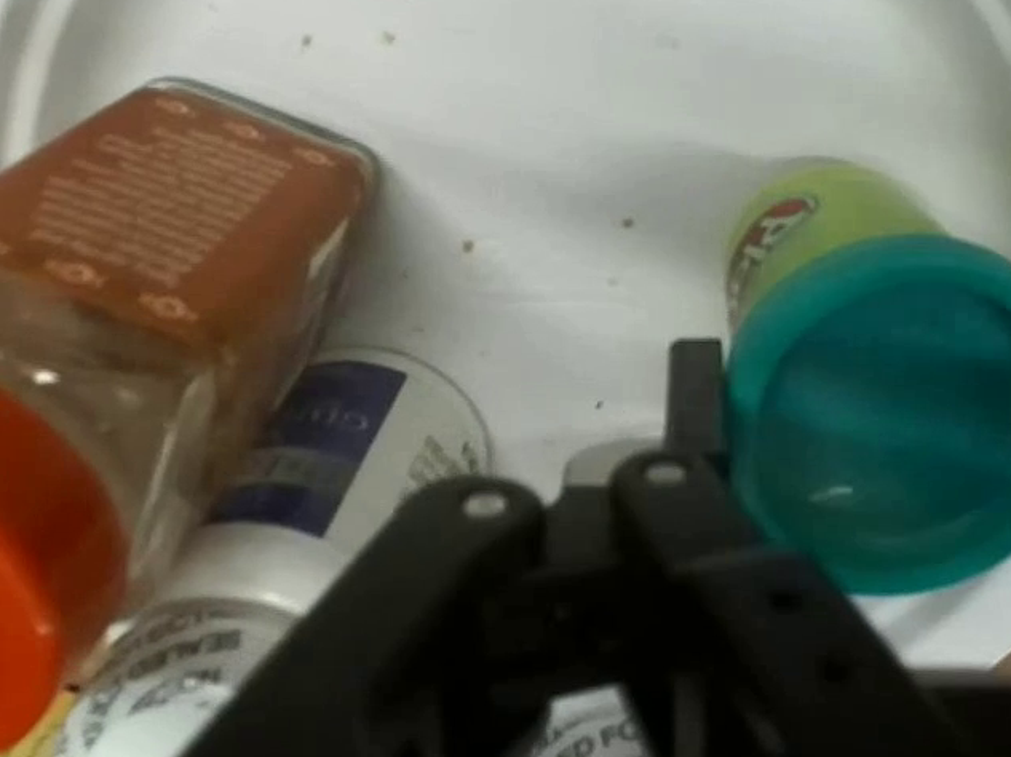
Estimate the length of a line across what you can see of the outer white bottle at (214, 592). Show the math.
Actual size ≈ 8.5 cm
Endpoints: (57, 743), (442, 375)
Size in the image = √((442 - 57)² + (743 - 375)²) = 533 px
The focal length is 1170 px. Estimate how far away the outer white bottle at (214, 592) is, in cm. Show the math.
Depth = focal length × actual size / size in the image = 1170 × 8.5 / 533 = 18.7 cm
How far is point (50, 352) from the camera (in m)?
0.13
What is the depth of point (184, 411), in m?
0.14
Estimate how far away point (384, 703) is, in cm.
9.0
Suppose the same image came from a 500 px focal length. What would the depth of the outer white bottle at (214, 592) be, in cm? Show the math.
Depth = focal length × actual size / size in the image = 500 × 8.5 / 533 = 8.0 cm
